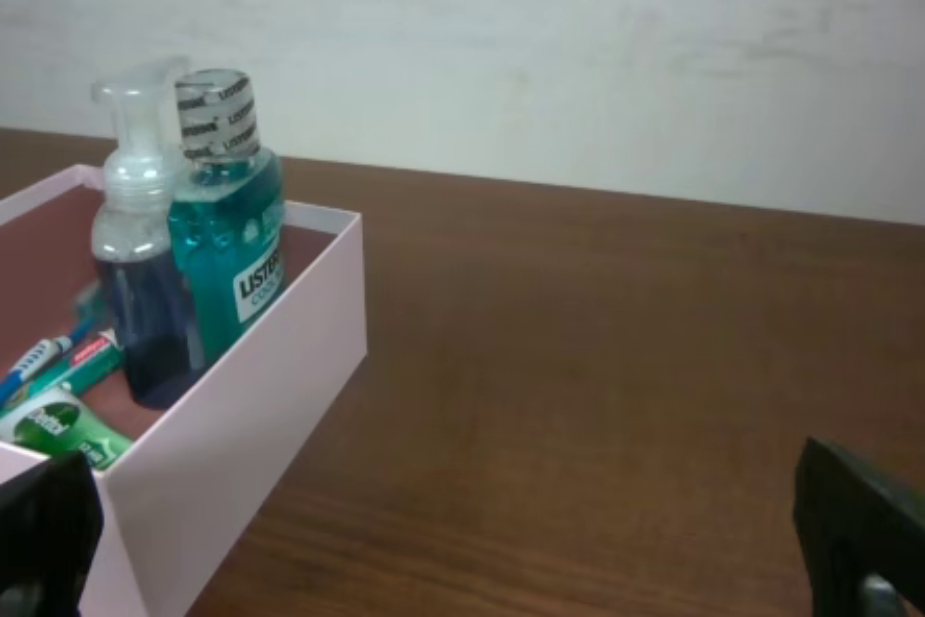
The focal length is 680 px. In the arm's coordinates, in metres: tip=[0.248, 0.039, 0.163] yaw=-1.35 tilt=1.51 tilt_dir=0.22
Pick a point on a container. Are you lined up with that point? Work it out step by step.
Container: at (265, 367)
Going straight down, the gripper lands: below the image
Offset right in the image ≈ -0.067 m
Offset up in the image ≈ 0.159 m
Image right, in the arm's axes = (cos(yaw), sin(yaw)) = (cos(-1.35), sin(-1.35)) = (0.219, -0.976)
Image up, in the arm's axes = (-sin(yaw), cos(yaw)) = (0.976, 0.219)
Move = offset right * image right + offset up * image up = -0.067 * (0.219, -0.976) + 0.159 * (0.976, 0.219) = (0.141, 0.100) m
Goal = tip + move = (0.248, 0.039) + (0.141, 0.100) = (0.389, 0.139) m
Length of the move = sqrt(0.141^2 + 0.100^2) = 0.173 m
Lined up (within 0.02 m)? 0.173 >= 0.02, so no
